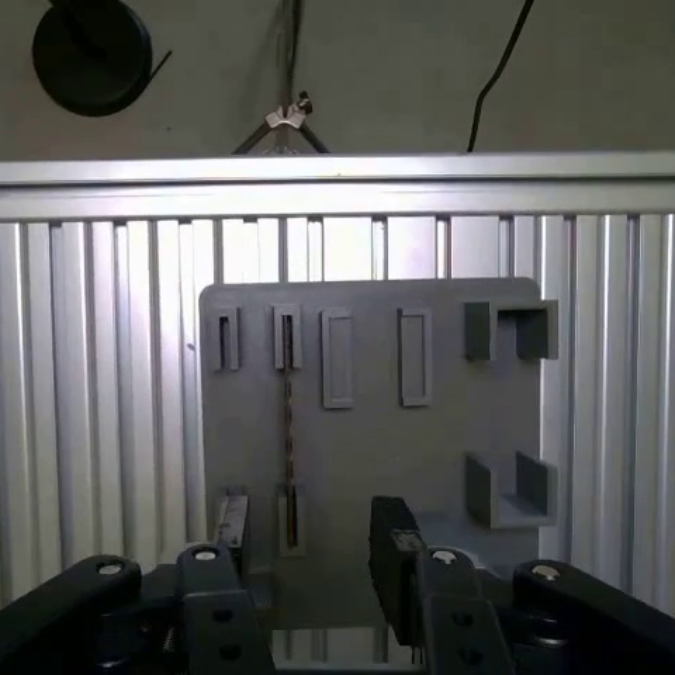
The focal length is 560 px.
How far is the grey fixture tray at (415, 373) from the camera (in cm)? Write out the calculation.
Physical span ~ 20.5 cm
Edges: (205, 457), (537, 449)
Apparent span = sqrt((537 - 205)**2 + (457 - 449)**2) = 332 px
Depth = focal length * physical span / apparent span = 560 * 20.5 / 332 = 34.6 cm
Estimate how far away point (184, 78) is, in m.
1.12
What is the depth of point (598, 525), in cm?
35.1
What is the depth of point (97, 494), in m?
0.35
